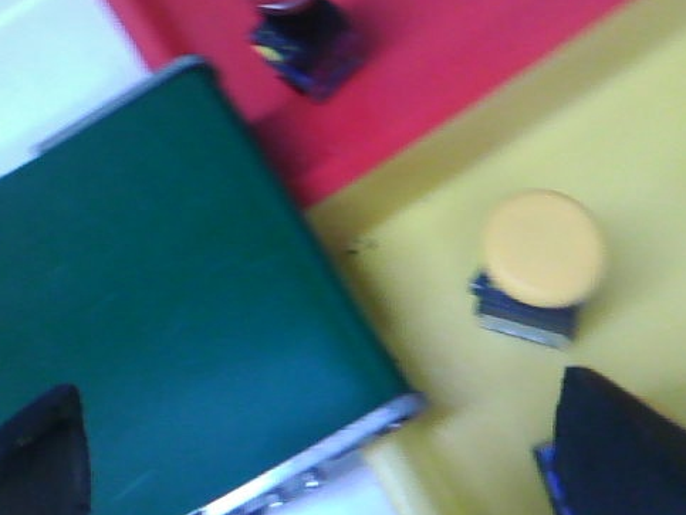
Input: how far away is the spot at pixel column 502, row 314 from the camera in this shot
Output: Roughly 24.8 centimeters.
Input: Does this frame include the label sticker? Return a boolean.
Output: False
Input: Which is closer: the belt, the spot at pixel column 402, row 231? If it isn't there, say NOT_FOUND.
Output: NOT_FOUND
